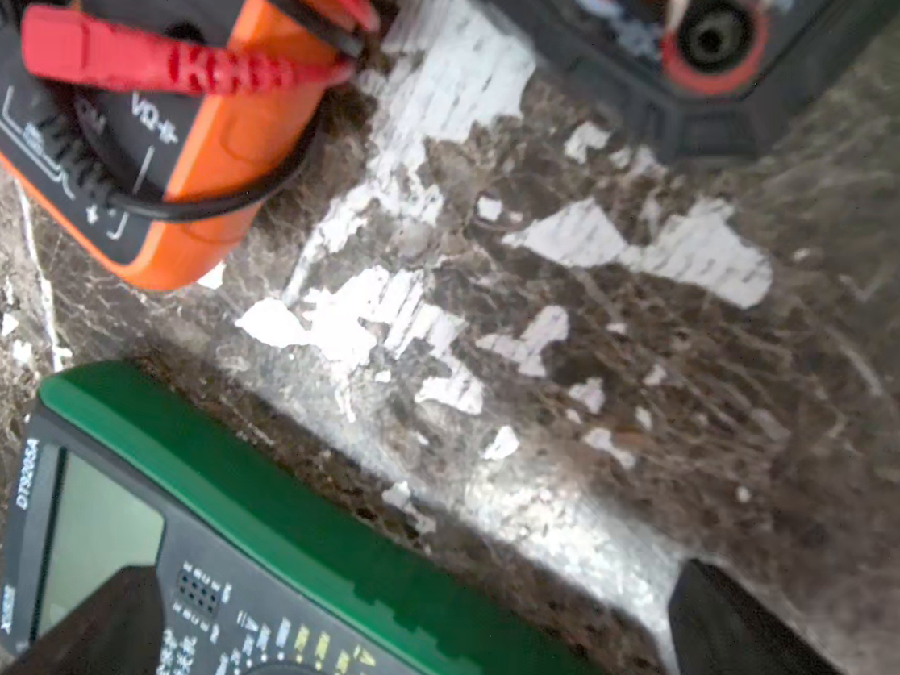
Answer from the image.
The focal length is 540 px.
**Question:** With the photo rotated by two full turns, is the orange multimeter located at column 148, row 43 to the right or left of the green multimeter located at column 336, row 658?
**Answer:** left

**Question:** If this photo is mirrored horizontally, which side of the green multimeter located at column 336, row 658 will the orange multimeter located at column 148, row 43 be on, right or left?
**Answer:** right

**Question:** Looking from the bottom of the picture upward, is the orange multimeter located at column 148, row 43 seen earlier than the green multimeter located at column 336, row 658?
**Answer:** no

